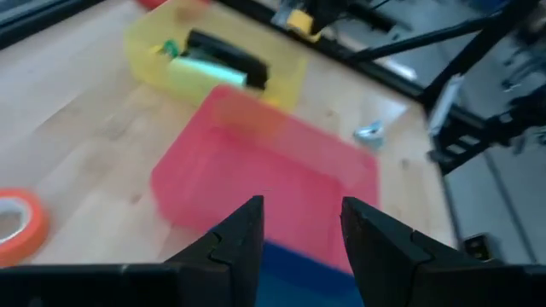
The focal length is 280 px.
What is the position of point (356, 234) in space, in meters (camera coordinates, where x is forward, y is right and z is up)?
(0.090, 0.026, -0.025)

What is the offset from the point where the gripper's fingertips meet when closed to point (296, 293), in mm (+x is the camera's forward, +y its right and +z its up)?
(195, 13, -133)

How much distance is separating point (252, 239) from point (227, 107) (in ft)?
1.083

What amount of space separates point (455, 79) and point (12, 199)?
0.810 m

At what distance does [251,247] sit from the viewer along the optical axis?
0.078 m

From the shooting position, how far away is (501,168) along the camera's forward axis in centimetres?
248.7

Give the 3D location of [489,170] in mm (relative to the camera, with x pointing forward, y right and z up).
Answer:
(2390, 1872, -121)

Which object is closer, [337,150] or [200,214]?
[200,214]

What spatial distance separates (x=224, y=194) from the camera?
34.9 centimetres

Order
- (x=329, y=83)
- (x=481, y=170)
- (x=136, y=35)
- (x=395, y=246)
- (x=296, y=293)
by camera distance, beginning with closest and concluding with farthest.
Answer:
(x=395, y=246) < (x=296, y=293) < (x=136, y=35) < (x=329, y=83) < (x=481, y=170)

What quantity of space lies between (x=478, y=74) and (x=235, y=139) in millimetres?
4563

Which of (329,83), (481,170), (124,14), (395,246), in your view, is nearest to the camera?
(395,246)

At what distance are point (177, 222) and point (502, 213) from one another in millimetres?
2576

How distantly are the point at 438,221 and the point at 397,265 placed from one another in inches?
18.94

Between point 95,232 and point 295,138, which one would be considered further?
point 295,138

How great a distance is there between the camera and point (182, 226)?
304mm

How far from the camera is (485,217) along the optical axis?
1.971 m

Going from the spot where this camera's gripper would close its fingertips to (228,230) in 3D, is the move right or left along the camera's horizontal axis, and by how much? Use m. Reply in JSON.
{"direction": "left", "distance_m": 0.023}

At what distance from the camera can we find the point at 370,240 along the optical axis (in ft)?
0.260

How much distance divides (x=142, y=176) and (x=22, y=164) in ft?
0.372

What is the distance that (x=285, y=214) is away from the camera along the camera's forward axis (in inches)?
14.33

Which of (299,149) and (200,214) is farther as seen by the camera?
(299,149)

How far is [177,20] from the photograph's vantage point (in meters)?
0.485

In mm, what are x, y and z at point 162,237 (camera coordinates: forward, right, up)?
(290, -119, -86)

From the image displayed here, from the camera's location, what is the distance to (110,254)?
0.263 metres

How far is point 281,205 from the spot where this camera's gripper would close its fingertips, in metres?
0.264

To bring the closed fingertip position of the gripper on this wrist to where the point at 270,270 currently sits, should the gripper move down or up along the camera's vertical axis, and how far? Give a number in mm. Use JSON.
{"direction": "down", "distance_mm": 105}
